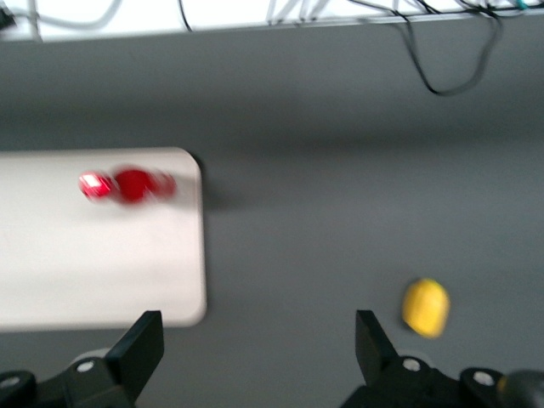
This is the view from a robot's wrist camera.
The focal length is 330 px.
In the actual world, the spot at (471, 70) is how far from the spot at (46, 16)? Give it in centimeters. 66.3 cm
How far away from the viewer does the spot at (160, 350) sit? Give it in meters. 0.138 m
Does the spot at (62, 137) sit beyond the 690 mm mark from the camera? No
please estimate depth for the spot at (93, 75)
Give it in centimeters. 49.5 cm
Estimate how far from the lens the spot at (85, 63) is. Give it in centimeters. 49.4 cm
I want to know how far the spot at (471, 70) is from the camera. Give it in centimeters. 50.5 cm
